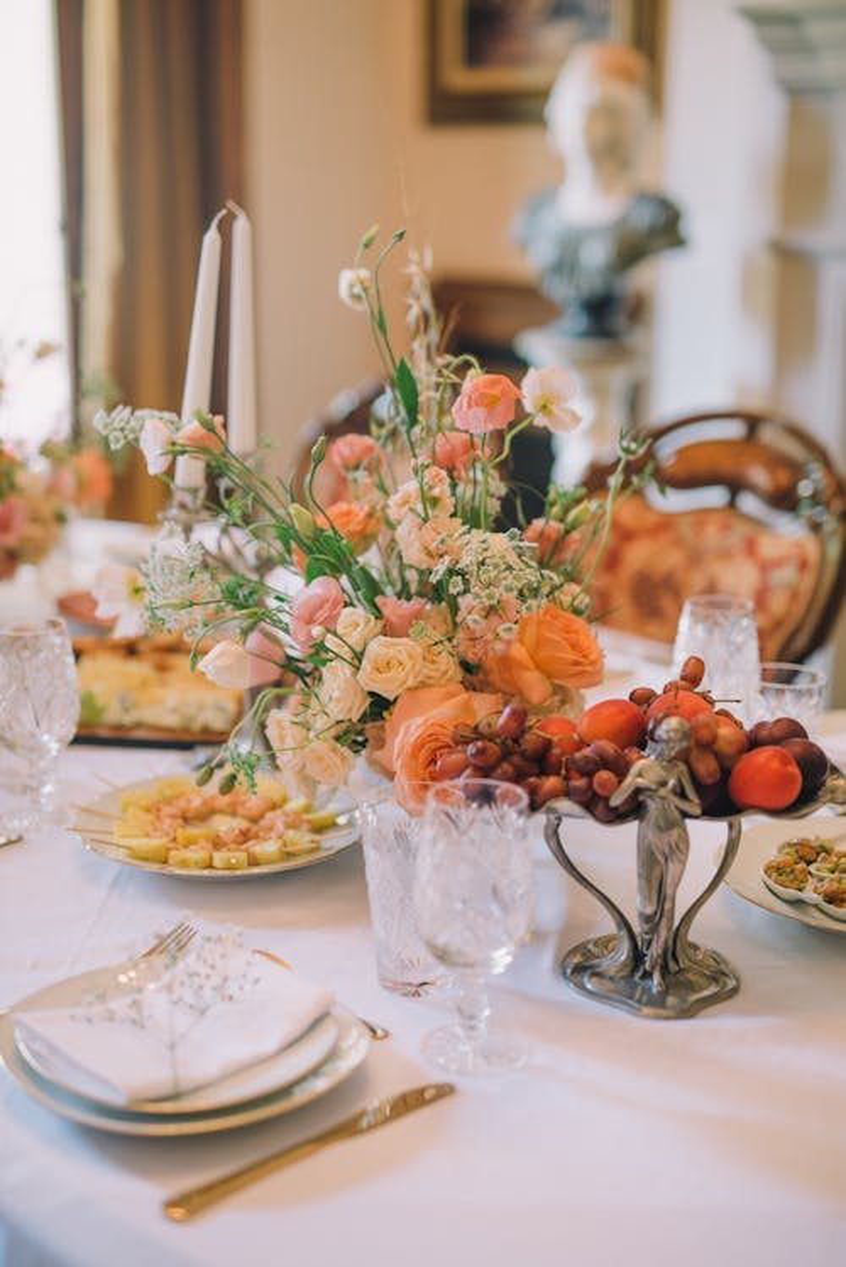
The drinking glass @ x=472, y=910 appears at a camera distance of 1.469 metres.
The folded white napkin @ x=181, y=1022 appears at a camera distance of 1.493 metres.
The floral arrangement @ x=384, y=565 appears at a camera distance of 1.804 metres.
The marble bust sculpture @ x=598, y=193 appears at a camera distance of 4.297 metres.
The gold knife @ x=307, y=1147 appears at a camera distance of 1.425 metres.
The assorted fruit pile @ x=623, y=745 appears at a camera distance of 1.607 metres.
